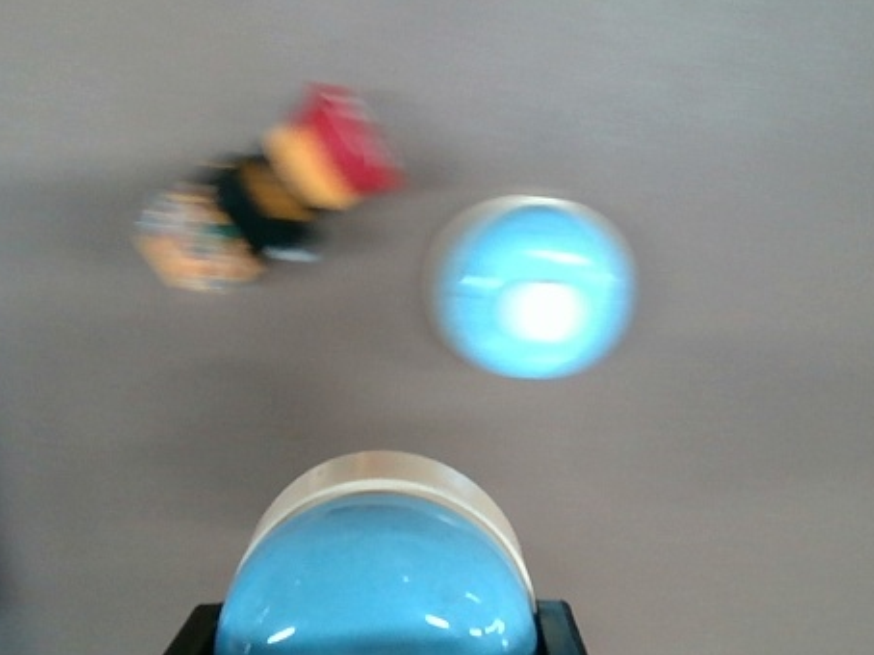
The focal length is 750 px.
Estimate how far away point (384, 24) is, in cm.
24.3
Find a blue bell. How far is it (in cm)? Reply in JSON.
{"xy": [374, 623], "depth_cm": 11.9}
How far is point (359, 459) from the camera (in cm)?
14.9
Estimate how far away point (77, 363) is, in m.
0.28
